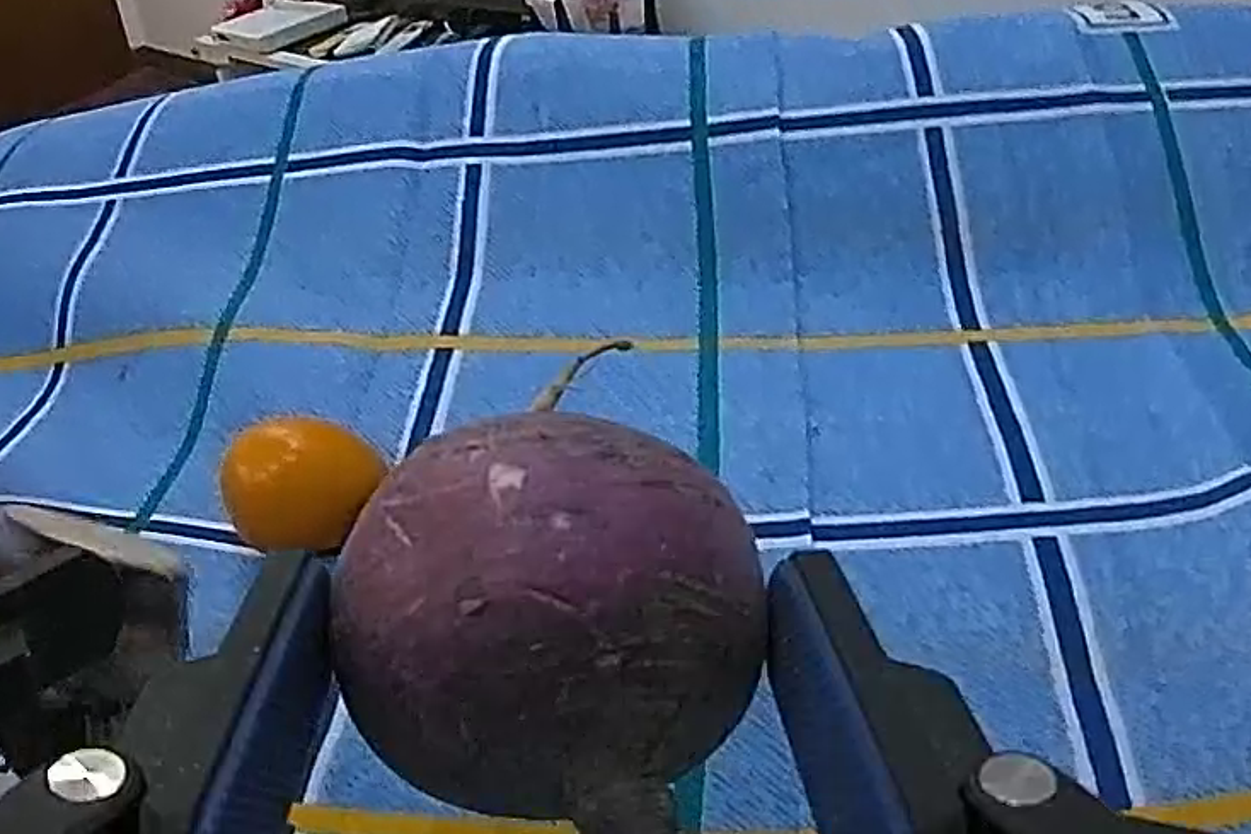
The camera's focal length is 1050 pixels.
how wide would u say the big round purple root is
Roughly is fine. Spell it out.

Five centimetres.

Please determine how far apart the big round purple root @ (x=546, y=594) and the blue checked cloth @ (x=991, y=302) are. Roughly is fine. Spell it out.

Twenty-three centimetres.

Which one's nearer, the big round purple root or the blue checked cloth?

The big round purple root.

